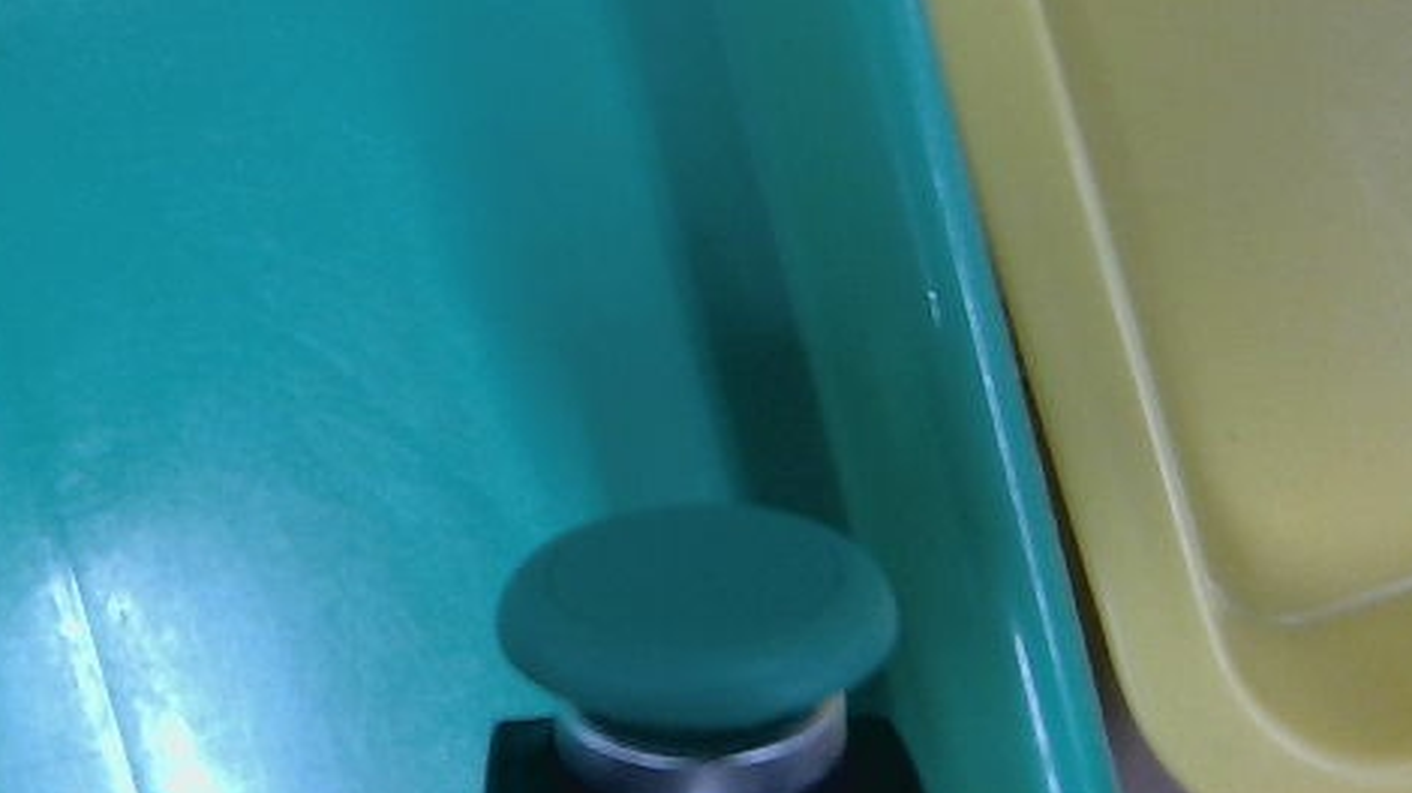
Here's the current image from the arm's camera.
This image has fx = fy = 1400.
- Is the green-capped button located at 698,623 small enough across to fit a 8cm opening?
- yes
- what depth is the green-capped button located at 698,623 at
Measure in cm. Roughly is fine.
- 14cm
